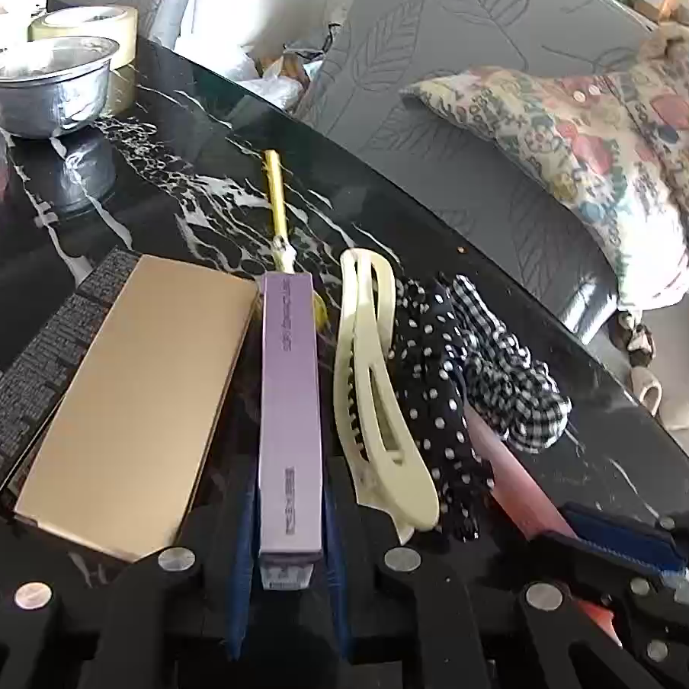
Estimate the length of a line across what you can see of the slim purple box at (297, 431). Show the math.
True size ≈ 1.5 cm
Edge pixels: (259, 431), (321, 431)
Size in the image = 321 - 259 = 62 px
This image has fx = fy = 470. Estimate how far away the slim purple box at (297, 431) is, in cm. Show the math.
Distance = focal length × true size / size in the image = 470 × 1.5 / 62 = 11.4 cm
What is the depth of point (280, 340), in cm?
13.3
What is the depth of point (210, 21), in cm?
162.9
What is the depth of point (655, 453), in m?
0.197
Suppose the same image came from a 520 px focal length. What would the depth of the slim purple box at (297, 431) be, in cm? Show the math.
Distance = focal length × true size / size in the image = 520 × 1.5 / 62 = 12.6 cm
